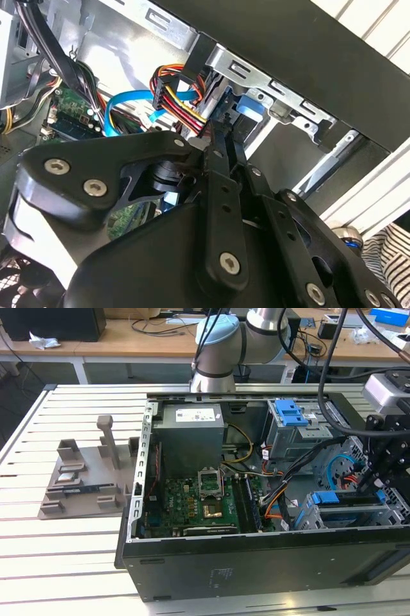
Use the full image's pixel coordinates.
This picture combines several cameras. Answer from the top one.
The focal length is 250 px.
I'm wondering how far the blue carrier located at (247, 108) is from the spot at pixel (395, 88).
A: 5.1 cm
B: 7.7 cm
B
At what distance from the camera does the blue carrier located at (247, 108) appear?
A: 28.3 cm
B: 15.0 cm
B
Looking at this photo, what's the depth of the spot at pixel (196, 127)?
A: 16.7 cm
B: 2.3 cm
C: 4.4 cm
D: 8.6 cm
A
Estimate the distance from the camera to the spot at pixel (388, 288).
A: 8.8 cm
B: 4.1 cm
A
